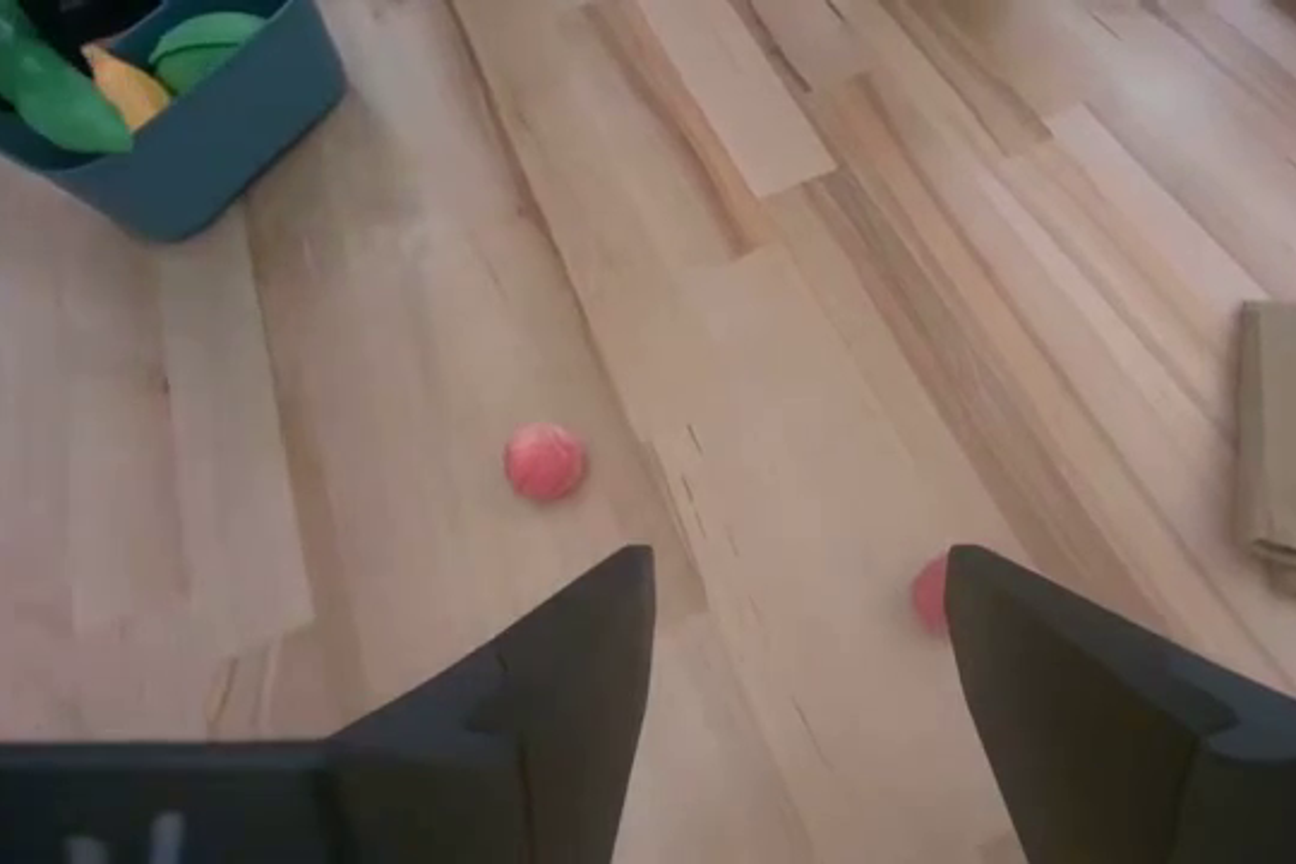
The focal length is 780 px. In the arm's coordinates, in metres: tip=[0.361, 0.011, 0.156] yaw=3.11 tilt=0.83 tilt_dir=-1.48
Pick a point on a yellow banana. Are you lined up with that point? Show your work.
Yellow banana: at (133, 92)
Going straight down, the gripper lands at: (837, 718)
Gap right in the image ~ -0.316 m
Gap up in the image ~ 0.276 m
Image right, in the arm's axes = (cos(yaw), sin(yaw)) = (cos(3.11), sin(3.11)) = (-1.000, 0.032)
Image up, in the arm's axes = (-sin(yaw), cos(yaw)) = (-0.032, -1.000)
Move = gap right * image right + gap up * image up = -0.316 * (-1.000, 0.032) + 0.276 * (-0.032, -1.000) = (0.307, -0.286) m
Target = tip + move = (0.361, 0.011) + (0.307, -0.286) = (0.668, -0.275) m
Length of the move = sqrt(0.307**2 + (-0.286)**2) = 0.420 m
Lined up (within 0.02 m)? 0.420 >= 0.02, so no
